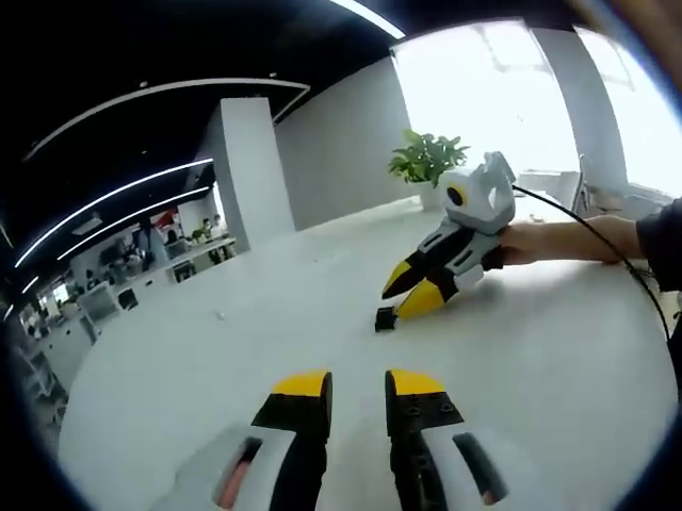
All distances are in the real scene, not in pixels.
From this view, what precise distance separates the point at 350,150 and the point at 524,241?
286.3 centimetres

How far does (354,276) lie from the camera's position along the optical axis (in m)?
0.375

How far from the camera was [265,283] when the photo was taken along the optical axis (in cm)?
43.3

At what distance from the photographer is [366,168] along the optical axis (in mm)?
2611

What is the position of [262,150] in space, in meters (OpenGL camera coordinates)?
(-1.138, 1.524, -2.485)

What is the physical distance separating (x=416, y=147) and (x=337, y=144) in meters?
2.266

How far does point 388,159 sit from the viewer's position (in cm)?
239.4

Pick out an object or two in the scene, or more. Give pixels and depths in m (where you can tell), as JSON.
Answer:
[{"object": "buckle", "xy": [386, 319], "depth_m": 0.224}, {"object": "black cable", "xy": [589, 227]}, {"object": "potted plant", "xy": [426, 160], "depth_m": 0.790}, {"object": "white pillar", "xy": [249, 171], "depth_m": 2.387}]

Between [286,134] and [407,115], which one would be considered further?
[286,134]

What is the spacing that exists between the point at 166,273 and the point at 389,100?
2.987 m

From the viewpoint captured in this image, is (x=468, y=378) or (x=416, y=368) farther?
(x=416, y=368)

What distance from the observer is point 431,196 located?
33.60 inches

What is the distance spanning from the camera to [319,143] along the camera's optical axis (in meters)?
2.865

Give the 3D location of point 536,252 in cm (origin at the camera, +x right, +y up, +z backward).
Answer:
(21.8, 1.8, -19.8)

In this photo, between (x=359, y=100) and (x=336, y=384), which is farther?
(x=359, y=100)

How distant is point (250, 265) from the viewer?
0.601 metres

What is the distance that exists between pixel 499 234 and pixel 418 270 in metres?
0.102

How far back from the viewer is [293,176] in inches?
134.07
